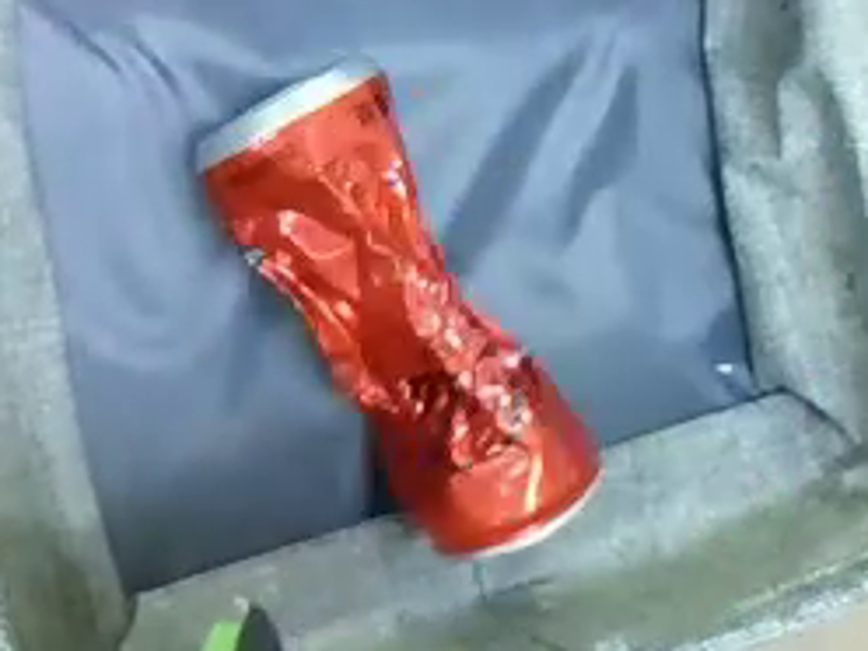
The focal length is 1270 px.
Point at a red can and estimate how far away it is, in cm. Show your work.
Pixel: (397, 309)
Endpoints: (271, 99), (528, 541)
Size in the image = √((528 - 271)² + (541 - 99)²) = 511 px
True size ≈ 12.5 cm
Distance = focal length · true size / size in the image = 1270 · 12.5 / 511 = 31.1 cm
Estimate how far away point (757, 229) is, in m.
0.388
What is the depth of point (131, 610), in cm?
31.3
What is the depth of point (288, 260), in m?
0.297
